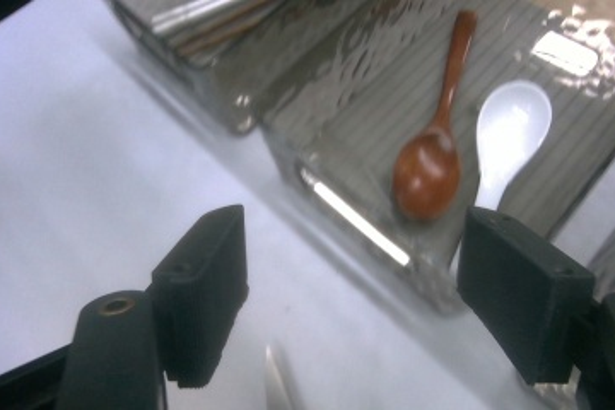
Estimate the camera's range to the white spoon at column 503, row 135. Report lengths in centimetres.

It's about 23.7 centimetres away.

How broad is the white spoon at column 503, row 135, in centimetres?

Something like 3.6 centimetres.

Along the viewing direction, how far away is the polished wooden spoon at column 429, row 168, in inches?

The camera is 9.0 inches from the polished wooden spoon at column 429, row 168.

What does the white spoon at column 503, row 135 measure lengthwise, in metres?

around 0.081 metres

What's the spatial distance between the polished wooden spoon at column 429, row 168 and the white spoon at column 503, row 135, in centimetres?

Approximately 5.5 centimetres.

